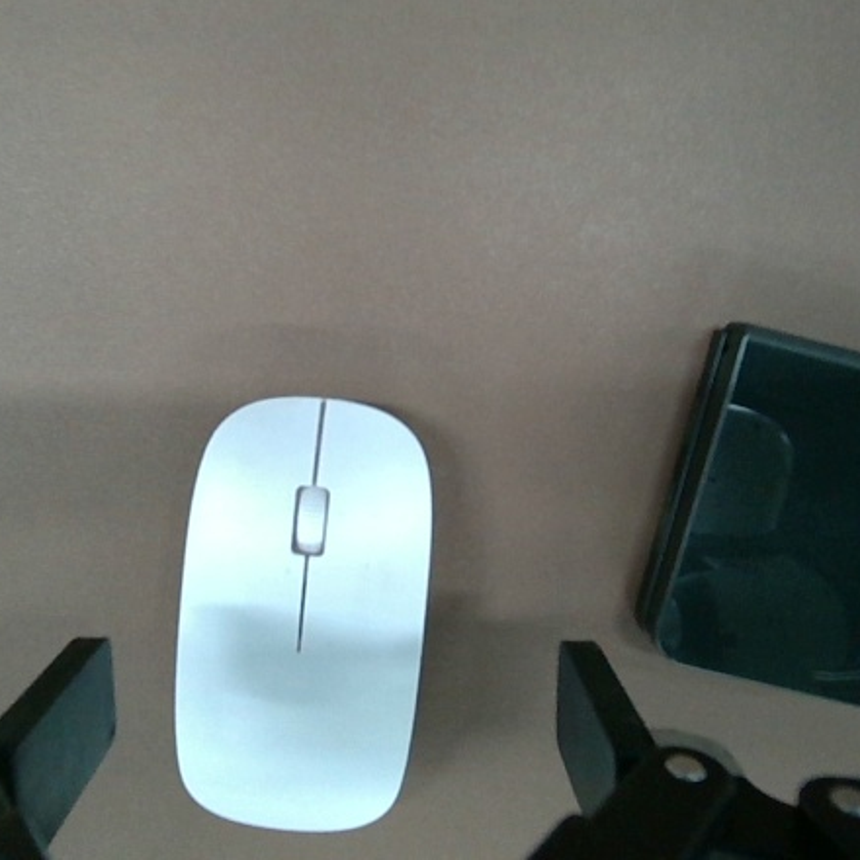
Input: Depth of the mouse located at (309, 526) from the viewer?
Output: The camera is 171 millimeters from the mouse.
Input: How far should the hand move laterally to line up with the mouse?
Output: 6 millimeters left or so.
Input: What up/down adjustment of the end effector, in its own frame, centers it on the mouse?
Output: It's 33 millimeters up.
